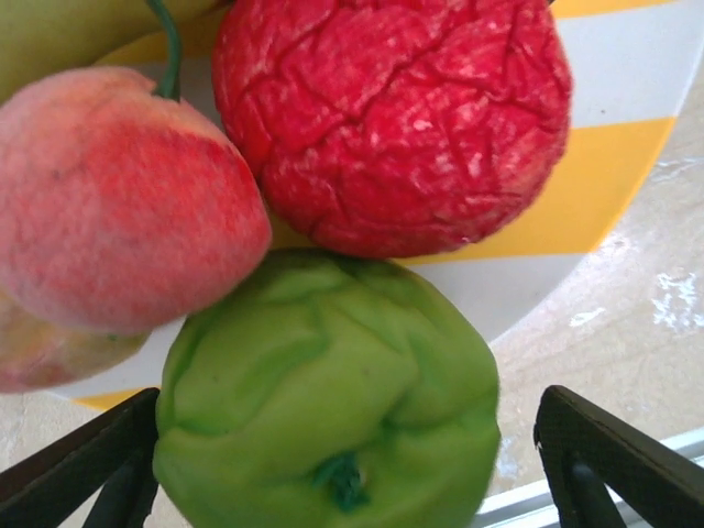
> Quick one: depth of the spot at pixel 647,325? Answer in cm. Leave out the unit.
14.0
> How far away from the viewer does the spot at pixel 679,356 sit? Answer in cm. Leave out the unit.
14.4
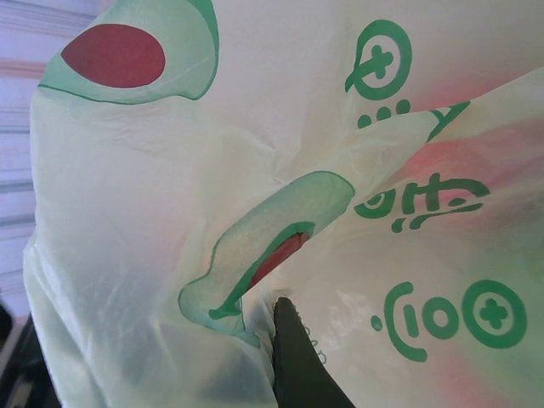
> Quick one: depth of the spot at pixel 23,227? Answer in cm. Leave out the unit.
68.0
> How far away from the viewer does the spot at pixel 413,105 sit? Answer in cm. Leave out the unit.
21.1
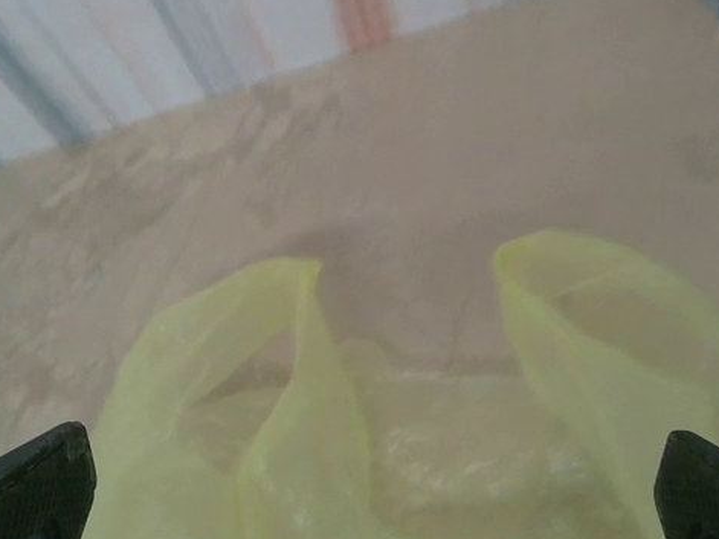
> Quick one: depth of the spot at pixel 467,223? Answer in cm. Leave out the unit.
37.8
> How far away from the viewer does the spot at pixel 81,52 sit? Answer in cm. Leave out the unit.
45.0
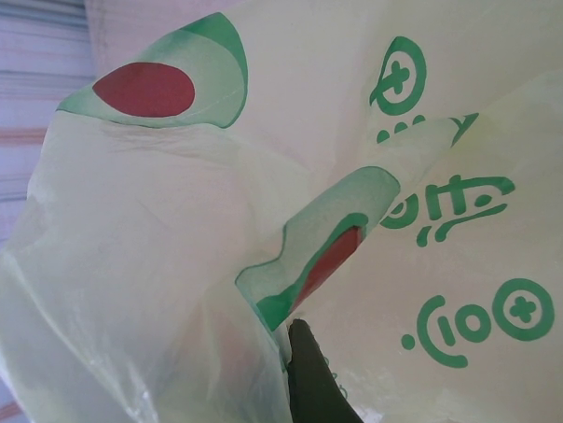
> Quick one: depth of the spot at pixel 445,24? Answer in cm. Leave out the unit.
20.2
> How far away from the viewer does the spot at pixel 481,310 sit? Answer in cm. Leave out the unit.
21.1
